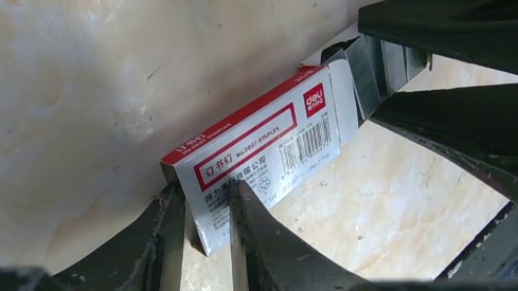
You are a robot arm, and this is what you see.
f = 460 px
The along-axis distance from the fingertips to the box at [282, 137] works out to 2 cm.
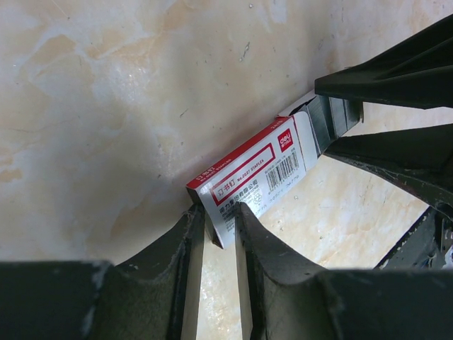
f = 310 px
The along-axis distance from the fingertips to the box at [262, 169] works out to 2 cm.
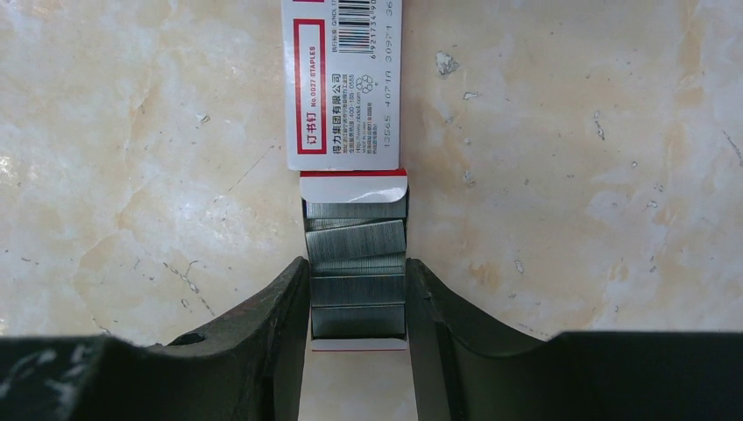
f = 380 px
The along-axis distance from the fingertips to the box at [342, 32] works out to 4 cm.
